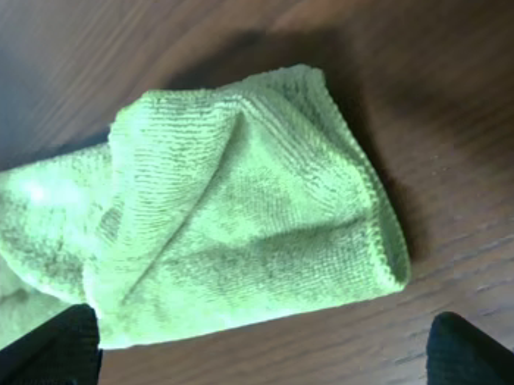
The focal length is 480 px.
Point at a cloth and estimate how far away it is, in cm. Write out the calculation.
Position in the image: (209, 225)
Edges: (153, 91), (205, 332)
Size in the image = √((205 - 153)² + (332 - 91)²) = 247 px
Physical size ≈ 9.8 cm
Depth = focal length × physical size / size in the image = 480 × 9.8 / 247 = 19.0 cm
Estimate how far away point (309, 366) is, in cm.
17.7
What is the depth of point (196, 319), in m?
0.20
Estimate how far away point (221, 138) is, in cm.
16.9
